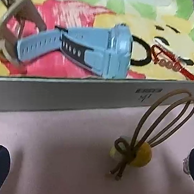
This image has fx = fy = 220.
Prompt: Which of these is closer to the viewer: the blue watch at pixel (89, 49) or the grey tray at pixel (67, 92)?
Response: grey tray

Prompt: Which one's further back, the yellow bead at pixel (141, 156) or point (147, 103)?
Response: point (147, 103)

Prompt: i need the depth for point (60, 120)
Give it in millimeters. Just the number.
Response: 157

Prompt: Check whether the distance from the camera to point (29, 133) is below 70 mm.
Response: No

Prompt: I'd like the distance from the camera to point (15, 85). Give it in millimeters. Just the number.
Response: 127

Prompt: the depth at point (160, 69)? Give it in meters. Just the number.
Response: 0.225

